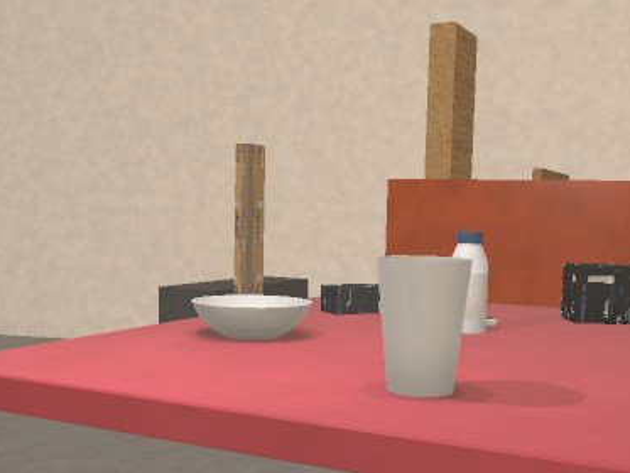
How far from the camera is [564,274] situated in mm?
1103

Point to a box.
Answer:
(617, 294)

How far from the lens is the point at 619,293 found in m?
1.051

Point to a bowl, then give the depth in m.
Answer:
(252,318), 0.828 m

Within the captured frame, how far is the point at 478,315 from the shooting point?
0.942 metres

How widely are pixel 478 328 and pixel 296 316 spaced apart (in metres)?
0.227

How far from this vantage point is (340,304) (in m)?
1.087

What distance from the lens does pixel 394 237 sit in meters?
1.574

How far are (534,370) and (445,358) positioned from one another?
0.498 feet

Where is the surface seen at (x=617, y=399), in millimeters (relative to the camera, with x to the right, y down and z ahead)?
(226, 121, 607)

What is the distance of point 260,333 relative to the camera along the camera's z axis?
845 millimetres

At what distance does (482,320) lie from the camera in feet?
3.103

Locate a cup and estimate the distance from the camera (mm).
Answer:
[423, 321], 596 mm

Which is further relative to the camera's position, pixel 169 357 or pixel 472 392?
pixel 169 357

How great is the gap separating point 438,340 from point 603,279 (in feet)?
1.747

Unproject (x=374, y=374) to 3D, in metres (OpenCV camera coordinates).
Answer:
(0.049, 0.115, 0.687)

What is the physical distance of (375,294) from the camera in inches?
43.70

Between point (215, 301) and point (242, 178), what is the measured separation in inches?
73.46
